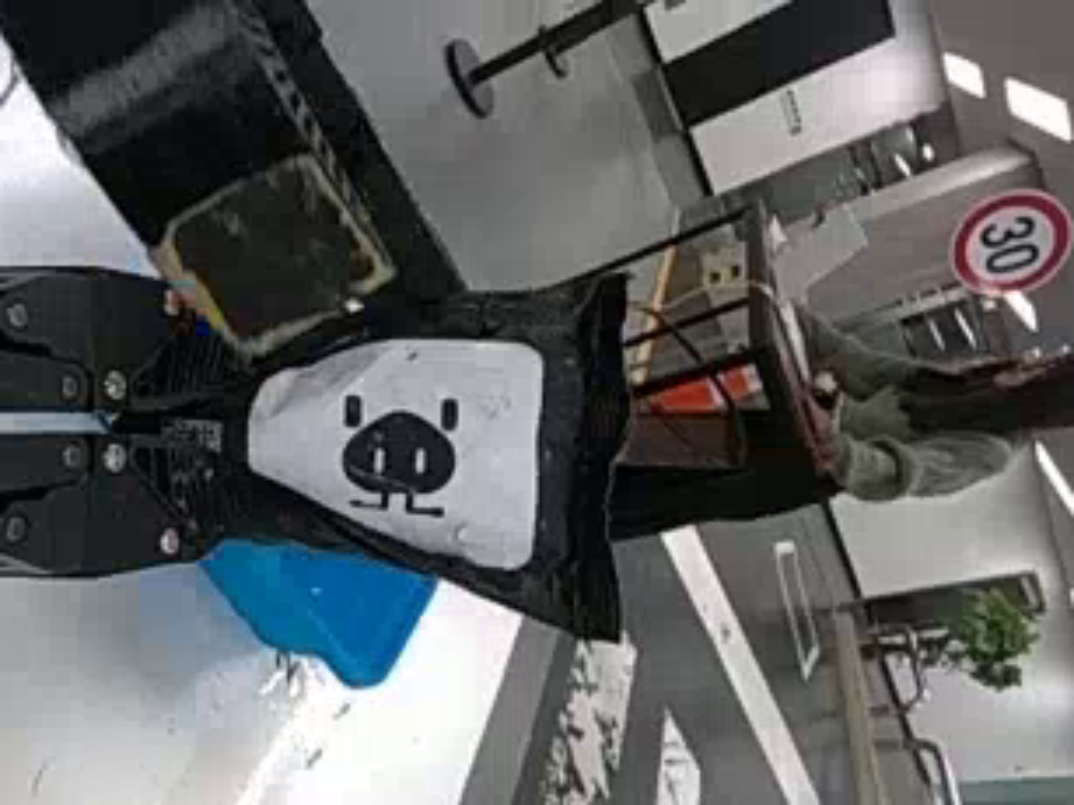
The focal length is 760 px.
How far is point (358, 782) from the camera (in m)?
0.478
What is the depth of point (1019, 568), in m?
6.513
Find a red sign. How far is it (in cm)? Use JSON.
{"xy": [1012, 236], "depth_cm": 306.9}
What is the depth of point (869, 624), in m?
6.951
